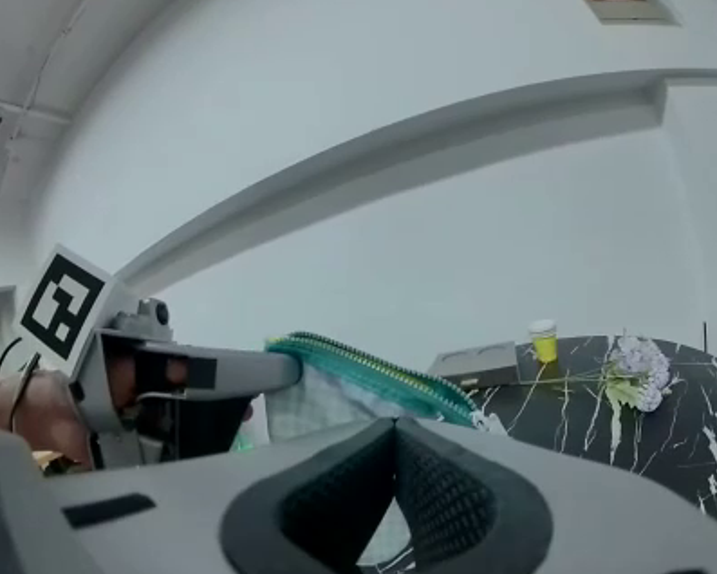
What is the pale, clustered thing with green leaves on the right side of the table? It looks like a bunch of pale purple flowers, possibly artificial.
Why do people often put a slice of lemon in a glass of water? It gives the water a fresh, slightly sour taste.
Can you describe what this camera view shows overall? The view looks past a gripper's grey body and dark textured fingers towards a dark marble-patterned table, with a zippered pouch close by and another gripper-like device carrying a square marker on the left. On the table are a yellow cup, a grey box-like object and some pale flowers. Behind everything is a large plain pale wall.
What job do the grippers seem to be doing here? They seem to be handling a zippered pouch, perhaps to open or close it.
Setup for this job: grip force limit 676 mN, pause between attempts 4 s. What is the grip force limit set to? 676 mN
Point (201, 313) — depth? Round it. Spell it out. One hundred twenty-one centimetres
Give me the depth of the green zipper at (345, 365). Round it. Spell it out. Eighteen centimetres
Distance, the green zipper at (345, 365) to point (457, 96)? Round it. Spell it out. Eighty-one centimetres
